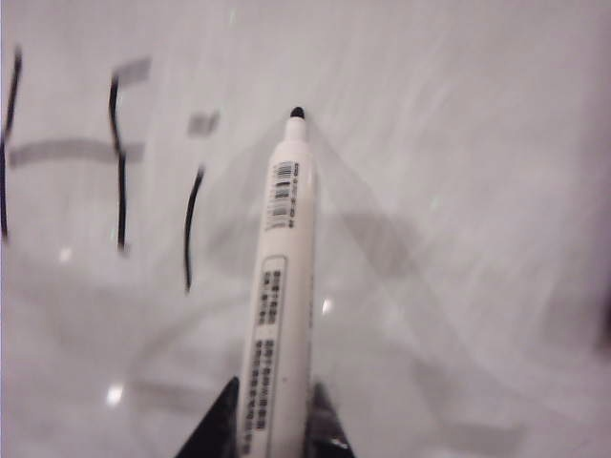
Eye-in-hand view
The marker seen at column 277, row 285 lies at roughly 10.0 cm from the camera.
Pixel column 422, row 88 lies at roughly 13.7 cm from the camera.
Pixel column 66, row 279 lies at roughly 20.5 cm from the camera.
